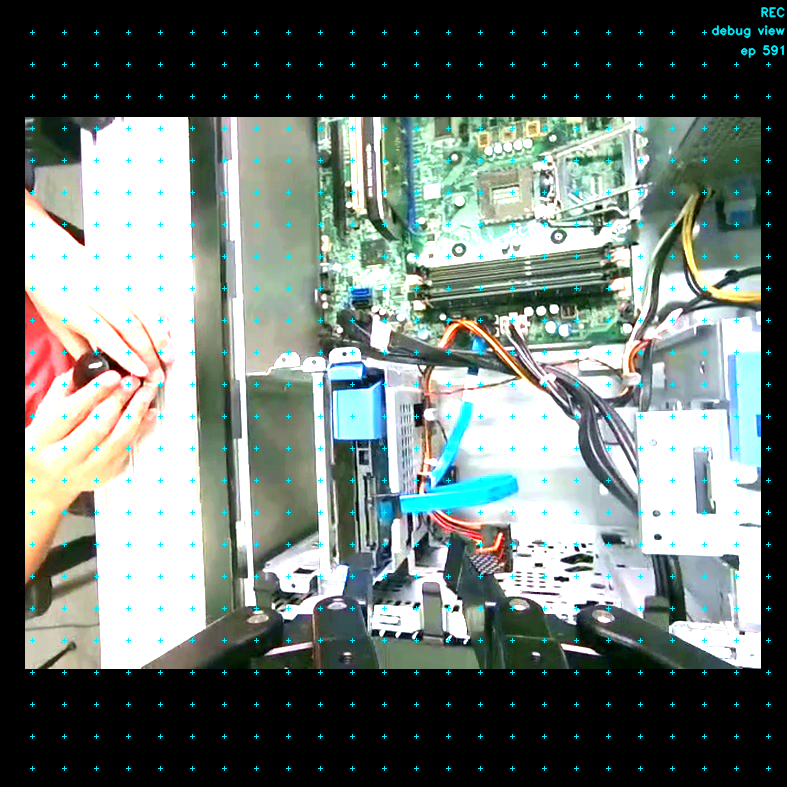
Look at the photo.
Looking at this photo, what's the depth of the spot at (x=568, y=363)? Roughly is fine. 35 centimetres
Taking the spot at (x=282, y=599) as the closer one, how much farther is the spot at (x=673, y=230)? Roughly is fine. 7 centimetres
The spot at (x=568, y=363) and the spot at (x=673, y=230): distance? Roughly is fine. 11 centimetres
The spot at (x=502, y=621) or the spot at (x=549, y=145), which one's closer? the spot at (x=502, y=621)
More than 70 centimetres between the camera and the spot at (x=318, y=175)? no
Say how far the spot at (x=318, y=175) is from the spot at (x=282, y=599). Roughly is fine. 34 centimetres
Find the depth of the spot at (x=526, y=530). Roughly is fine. 37 centimetres
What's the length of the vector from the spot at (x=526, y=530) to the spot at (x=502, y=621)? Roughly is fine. 28 centimetres
